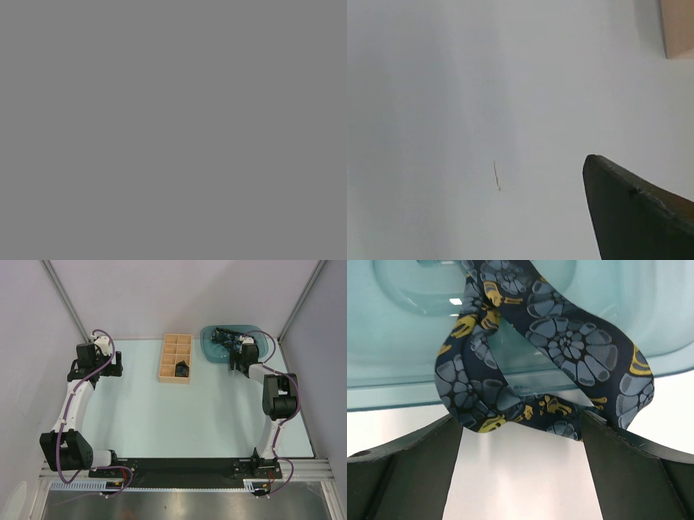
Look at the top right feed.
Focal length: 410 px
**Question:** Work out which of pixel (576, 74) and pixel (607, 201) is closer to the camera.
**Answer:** Pixel (607, 201).

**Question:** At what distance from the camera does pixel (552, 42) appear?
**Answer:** About 0.370 m.

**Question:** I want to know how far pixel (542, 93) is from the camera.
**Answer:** About 0.368 m.

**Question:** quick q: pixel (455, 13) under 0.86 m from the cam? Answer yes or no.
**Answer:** Yes.

